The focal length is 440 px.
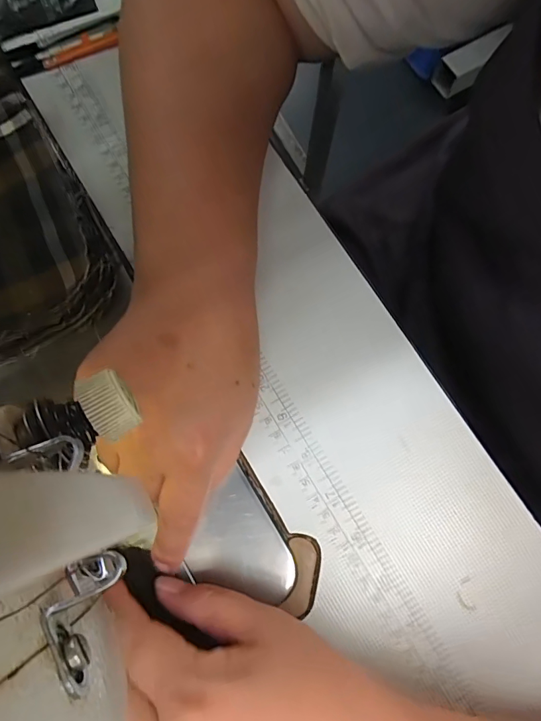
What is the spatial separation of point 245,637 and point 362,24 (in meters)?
0.312

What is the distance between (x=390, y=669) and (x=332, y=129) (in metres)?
0.831

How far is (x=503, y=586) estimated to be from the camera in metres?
0.232

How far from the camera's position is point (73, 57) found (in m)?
0.295

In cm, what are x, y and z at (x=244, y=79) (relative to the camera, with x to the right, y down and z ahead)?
(-1.4, -14.5, 24.2)

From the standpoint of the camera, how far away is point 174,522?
0.199 metres

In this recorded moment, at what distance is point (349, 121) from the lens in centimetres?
84.6

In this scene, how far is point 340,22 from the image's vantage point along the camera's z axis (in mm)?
254

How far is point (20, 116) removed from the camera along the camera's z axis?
22.1 cm

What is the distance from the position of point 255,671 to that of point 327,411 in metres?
0.135

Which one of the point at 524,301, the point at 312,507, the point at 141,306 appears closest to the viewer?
the point at 141,306

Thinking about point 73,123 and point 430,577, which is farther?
point 73,123

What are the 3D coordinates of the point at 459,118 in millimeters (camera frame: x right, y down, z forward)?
(183, -234, 464)

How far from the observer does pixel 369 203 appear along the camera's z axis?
46.1 cm

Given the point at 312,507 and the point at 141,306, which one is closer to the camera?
the point at 141,306

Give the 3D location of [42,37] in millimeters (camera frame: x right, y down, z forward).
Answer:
(-147, -206, 295)

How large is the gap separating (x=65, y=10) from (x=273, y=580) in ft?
1.235

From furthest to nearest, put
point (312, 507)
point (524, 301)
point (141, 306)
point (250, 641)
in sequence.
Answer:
point (524, 301) → point (312, 507) → point (141, 306) → point (250, 641)

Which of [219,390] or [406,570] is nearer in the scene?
[219,390]

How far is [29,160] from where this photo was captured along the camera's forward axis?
0.736ft

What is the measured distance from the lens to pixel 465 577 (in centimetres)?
23.2

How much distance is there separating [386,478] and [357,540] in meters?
0.038

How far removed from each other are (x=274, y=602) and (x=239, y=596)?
0.117 ft
